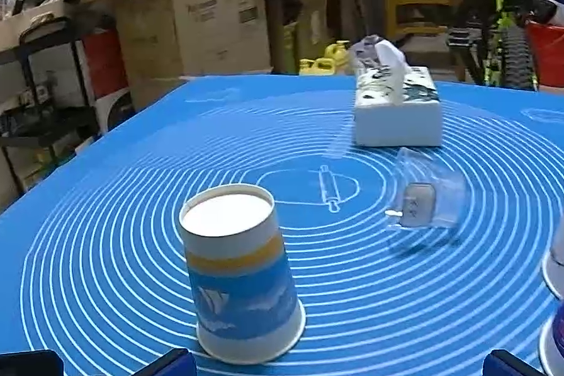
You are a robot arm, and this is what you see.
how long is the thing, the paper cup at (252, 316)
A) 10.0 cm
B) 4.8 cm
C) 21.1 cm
A
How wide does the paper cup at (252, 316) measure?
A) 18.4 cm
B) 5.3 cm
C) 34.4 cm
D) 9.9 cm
B
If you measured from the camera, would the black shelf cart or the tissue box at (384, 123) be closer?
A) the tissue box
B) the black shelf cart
A
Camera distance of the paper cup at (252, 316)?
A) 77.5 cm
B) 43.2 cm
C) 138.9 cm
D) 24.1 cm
D
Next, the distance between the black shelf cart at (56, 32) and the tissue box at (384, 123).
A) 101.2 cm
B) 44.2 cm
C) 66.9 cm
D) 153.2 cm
A
